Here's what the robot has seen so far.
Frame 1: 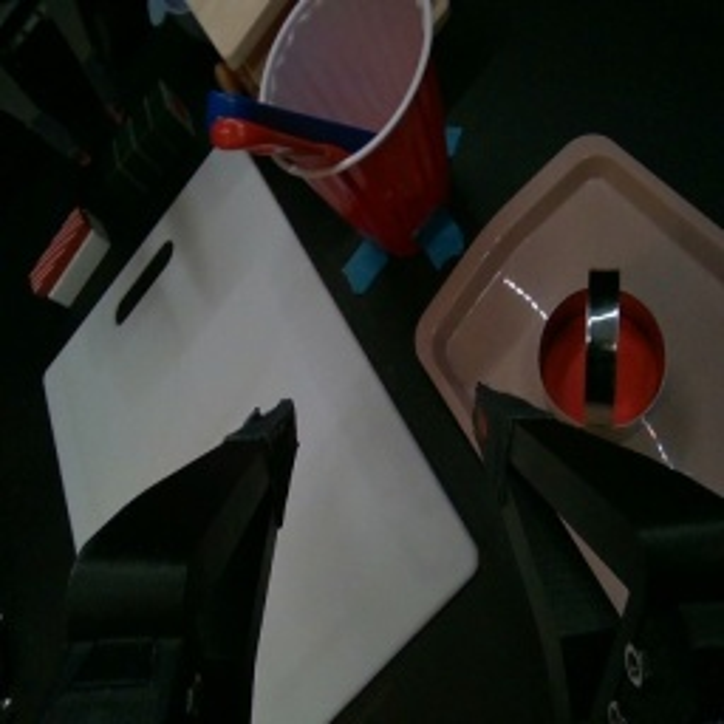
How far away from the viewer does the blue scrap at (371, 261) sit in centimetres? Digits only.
30.9

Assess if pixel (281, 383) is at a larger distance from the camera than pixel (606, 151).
yes

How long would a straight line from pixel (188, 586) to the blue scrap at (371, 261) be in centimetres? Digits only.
25.3

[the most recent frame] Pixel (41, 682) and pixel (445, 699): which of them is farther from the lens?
pixel (41, 682)

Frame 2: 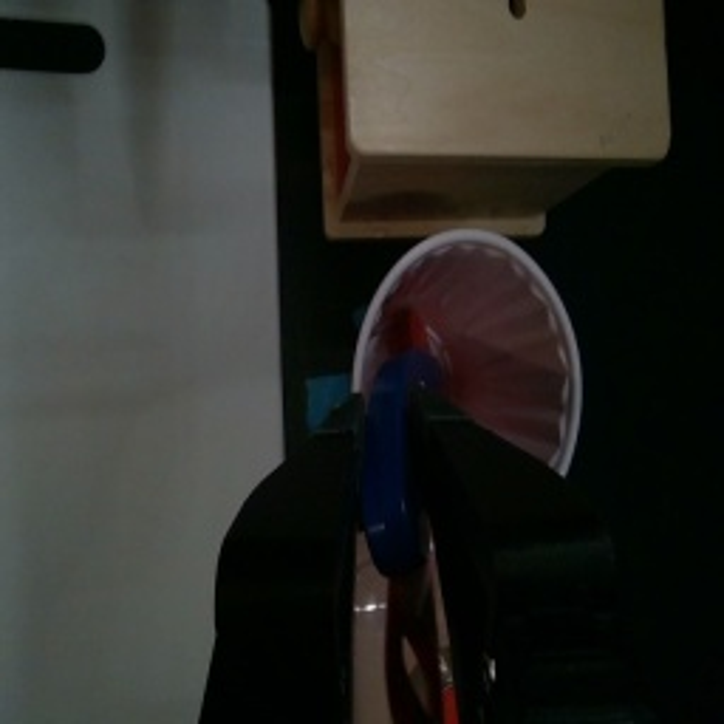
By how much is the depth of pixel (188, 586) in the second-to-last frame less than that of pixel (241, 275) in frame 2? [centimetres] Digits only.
19.0

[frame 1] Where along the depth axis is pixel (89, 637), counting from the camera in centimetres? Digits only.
7.0

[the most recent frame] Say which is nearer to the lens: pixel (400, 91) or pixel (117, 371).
pixel (400, 91)

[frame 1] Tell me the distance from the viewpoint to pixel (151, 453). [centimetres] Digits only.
34.9

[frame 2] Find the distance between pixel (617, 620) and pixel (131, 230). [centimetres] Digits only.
26.3

